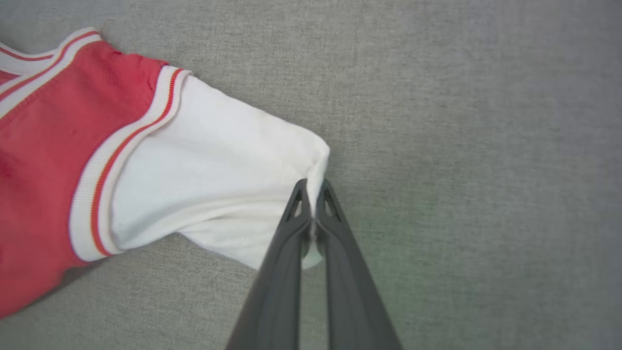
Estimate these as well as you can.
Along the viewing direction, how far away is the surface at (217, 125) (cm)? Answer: Looks like 12.5 cm.
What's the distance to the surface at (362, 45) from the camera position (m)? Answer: Its depth is about 0.128 m.
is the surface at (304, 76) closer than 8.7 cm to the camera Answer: Nope.
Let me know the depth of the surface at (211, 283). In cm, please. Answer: I'd estimate 12.8 cm.
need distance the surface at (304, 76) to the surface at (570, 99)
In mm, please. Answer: Somewhere around 136 mm.
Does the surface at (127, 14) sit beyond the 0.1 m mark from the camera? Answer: Yep.
